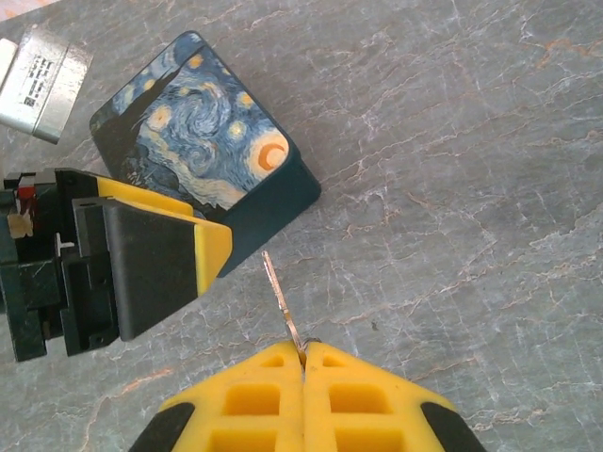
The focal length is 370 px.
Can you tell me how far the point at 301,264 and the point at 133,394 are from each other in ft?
0.610

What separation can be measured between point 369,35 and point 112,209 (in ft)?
0.982

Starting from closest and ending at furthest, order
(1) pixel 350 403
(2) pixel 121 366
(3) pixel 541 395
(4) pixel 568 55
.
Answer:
(1) pixel 350 403, (3) pixel 541 395, (4) pixel 568 55, (2) pixel 121 366

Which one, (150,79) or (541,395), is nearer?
(541,395)

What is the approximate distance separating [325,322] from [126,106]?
9.64 inches

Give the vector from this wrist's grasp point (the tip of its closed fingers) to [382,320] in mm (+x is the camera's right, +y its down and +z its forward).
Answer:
(56, 36, 175)

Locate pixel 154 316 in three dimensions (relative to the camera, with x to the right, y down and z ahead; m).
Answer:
(-0.066, 0.041, 0.160)

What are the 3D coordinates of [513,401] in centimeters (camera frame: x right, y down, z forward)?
(13.0, 11.2, 22.9)

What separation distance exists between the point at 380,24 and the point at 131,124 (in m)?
0.244

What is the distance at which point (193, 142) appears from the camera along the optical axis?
0.907 ft

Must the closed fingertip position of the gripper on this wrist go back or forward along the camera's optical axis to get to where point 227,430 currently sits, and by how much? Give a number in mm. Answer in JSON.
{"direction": "back", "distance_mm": 35}

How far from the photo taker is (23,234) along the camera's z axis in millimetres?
142

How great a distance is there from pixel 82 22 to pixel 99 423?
1.681 ft

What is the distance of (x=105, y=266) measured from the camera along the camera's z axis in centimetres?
15.0

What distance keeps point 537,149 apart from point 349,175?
0.141 m

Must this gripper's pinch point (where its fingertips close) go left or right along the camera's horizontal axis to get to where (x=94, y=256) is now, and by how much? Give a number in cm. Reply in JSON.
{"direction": "left", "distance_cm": 8.5}

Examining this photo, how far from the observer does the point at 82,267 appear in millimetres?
146

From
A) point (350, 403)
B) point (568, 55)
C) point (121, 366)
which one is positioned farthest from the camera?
point (121, 366)

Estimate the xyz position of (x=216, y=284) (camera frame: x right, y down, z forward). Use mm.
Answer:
(-78, 54, 321)

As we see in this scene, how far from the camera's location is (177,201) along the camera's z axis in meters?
0.247

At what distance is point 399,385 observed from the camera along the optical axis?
0.230 feet

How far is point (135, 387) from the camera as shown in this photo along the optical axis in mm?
317

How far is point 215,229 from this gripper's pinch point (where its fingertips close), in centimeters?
10.0

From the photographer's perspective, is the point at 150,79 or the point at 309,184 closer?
the point at 309,184

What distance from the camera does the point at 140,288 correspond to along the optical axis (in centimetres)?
15.4

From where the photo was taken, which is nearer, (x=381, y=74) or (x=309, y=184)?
(x=309, y=184)

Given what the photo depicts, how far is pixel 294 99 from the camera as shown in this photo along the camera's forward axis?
352mm
